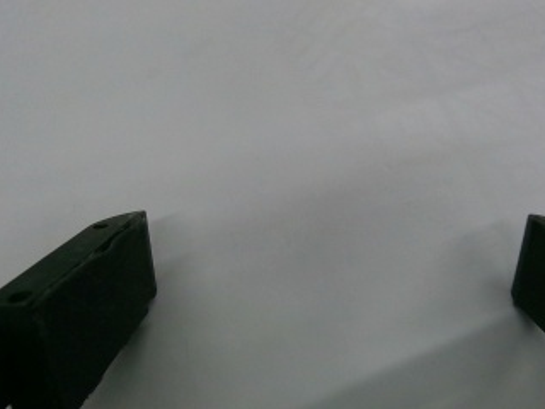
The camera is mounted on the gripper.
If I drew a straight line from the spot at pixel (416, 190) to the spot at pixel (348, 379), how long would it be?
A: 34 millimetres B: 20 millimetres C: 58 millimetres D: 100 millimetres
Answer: C
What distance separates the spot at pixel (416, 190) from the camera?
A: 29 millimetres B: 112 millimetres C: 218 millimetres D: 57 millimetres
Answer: B
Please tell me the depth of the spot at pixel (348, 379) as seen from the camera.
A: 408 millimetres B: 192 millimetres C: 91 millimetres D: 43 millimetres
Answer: C
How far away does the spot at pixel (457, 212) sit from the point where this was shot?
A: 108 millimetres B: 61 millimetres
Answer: A
